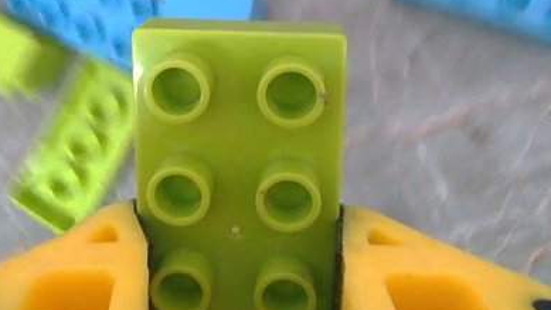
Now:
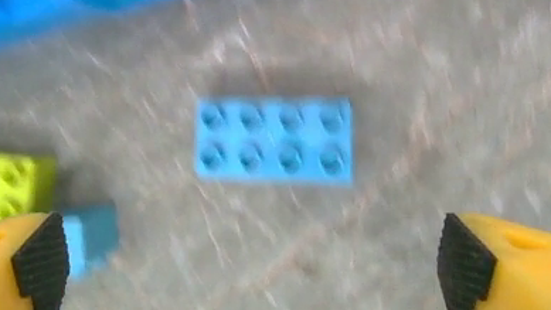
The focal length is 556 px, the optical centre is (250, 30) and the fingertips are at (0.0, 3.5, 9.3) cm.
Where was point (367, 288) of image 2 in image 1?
[539, 173]
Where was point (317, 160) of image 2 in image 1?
[544, 10]
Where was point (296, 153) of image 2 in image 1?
out of view
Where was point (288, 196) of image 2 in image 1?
[477, 49]
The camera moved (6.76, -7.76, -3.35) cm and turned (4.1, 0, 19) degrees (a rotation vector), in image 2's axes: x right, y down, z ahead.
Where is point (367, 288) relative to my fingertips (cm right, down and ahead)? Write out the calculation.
Match in image 1: (539, 173)
Lens distortion: small
Without the rotation = (539, 173) rotated by (-4.1, 0, -19) degrees = (581, 111)
Shift in x = 581 - 367 = 214 px
Pixels from centre = 581 - 250 = 331 px
Depth = (focal length · move right - pixels from centre · move ahead) / shift = (556 · 6.76 - 331 · (-3.35)) / 214 = (3758.56 - (-1108.85)) / 214 = 4867.41 / 214 = 22.7 cm
Right of the camera = (x - centre x) · depth / focal length = (367 - 250) · 22.7 / 556 = 4.8 cm
Down from the camera = (y - centre y) · depth / focal length = (288 - 30) · 22.7 / 556 = 10.5 cm
From the fingertips = (right, down, depth) - fingertips = (4.8, 10.5, 22.7) - (0.0, 3.5, 9.3) = (4.8, 7.0, 13.4) cm
Would the fingertips close on that exact spot? no
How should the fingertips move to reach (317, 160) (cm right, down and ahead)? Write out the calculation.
Match in image 1: (544, 10)
Lens distortion: small
Without the rotation = (544, 10) rotated by (-4.1, 0, -19) degrees = (526, -45)
Shift in x = 526 - 317 = 209 px
Pixels from centre = 526 - 250 = 276 px
Depth = (focal length · move right - pixels from centre · move ahead) / shift = (556 · 6.76 - 276 · (-3.35)) / 209 = (3758.56 - (-924.6)) / 209 = 4683.16 / 209 = 22.4 cm
Right of the camera = (x - centre x) · depth / focal length = (317 - 250) · 22.4 / 556 = 2.7 cm
Down from the camera = (y - centre y) · depth / focal length = (160 - 30) · 22.4 / 556 = 5.2 cm
From the fingertips = (right, down, depth) - fingertips = (2.7, 5.2, 22.4) - (0.0, 3.5, 9.3) = (2.7, 1.7, 13.1) cm
Would the fingertips close on that exact spot? no
